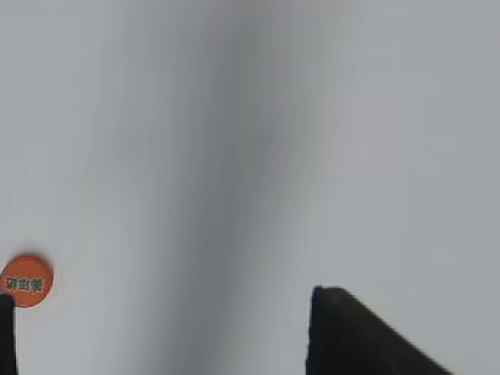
Prompt: gap between jaw tips and the cap? (Unit: m) Tell me briefly.
Response: About 0.250 m straight-line.

